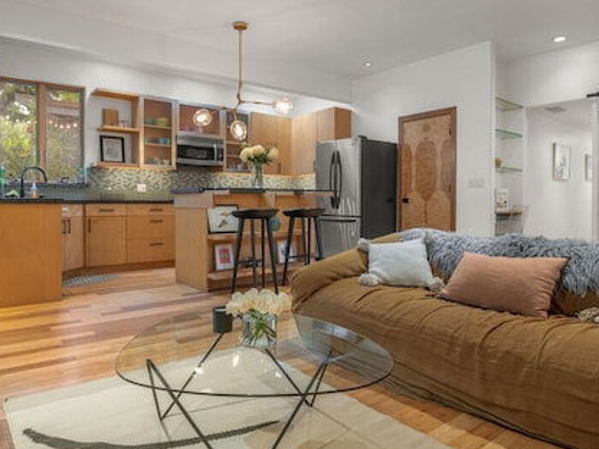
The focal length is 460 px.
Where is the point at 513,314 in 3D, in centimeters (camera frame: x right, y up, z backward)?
(100, -42, -210)

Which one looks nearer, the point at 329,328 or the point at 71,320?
the point at 329,328

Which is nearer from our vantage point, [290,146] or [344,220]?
[344,220]

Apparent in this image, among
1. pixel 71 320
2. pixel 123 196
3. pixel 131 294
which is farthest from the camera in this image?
pixel 123 196

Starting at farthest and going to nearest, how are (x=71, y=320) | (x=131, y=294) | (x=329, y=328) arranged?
1. (x=131, y=294)
2. (x=71, y=320)
3. (x=329, y=328)

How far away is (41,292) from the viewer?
13.9ft

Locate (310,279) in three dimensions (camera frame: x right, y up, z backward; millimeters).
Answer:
(70, -339, -2802)

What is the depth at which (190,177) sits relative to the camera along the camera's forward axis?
7186mm

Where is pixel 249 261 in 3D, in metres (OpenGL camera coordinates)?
(-0.53, -0.40, -5.00)

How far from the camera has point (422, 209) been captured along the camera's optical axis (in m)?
5.86

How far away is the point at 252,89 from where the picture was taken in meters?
7.57

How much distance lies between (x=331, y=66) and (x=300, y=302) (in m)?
4.27

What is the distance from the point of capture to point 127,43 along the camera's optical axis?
4886 mm

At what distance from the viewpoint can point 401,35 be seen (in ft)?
16.2

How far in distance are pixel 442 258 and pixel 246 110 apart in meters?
5.49

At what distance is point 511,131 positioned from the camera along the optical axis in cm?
560

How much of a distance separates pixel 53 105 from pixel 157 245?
2234 mm

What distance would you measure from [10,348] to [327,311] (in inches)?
77.9

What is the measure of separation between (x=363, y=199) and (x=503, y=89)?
7.34 ft

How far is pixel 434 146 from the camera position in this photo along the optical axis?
5.63 meters

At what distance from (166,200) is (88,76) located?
6.31 ft

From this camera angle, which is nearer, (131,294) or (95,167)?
(131,294)

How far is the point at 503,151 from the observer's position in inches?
220
